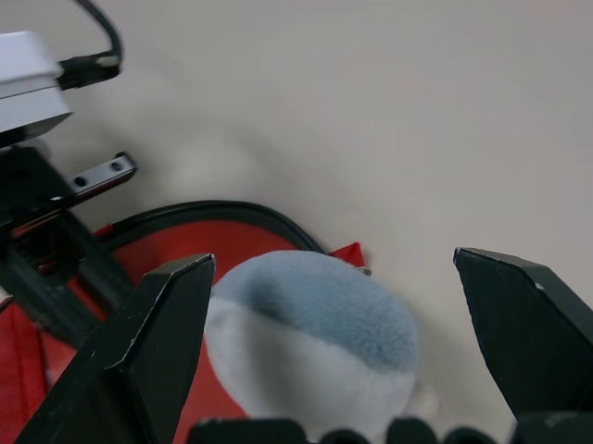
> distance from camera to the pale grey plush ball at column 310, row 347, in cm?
Approximately 11.3 centimetres
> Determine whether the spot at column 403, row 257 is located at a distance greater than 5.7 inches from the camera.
Yes
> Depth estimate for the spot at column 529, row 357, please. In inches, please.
Approximately 2.9 inches
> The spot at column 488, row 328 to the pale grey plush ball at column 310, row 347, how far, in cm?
Approximately 5.0 centimetres
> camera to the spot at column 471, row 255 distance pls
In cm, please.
Approximately 9.8 centimetres
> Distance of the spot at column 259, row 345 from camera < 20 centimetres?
Yes
